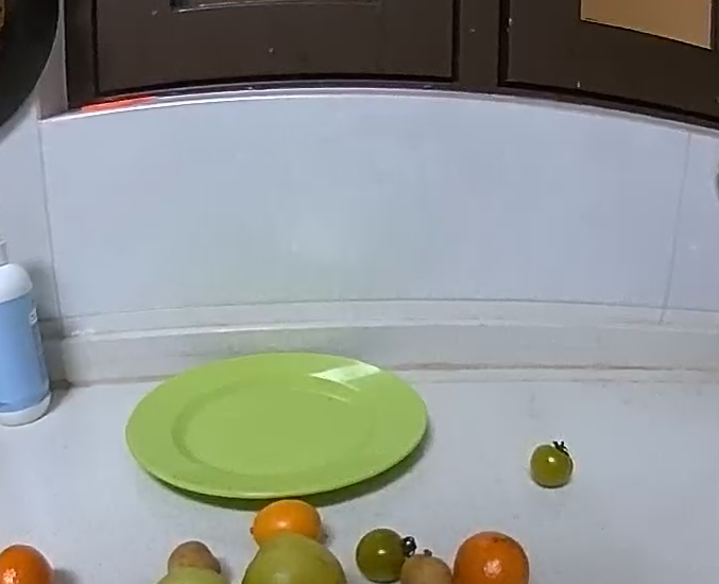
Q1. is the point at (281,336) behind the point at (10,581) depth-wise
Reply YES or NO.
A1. YES

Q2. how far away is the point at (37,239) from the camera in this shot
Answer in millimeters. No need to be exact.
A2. 542

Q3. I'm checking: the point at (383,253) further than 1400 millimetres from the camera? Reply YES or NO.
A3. NO

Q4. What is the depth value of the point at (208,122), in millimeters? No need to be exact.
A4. 531

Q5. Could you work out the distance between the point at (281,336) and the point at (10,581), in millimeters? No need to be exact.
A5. 339

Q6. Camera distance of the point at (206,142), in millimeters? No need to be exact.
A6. 536

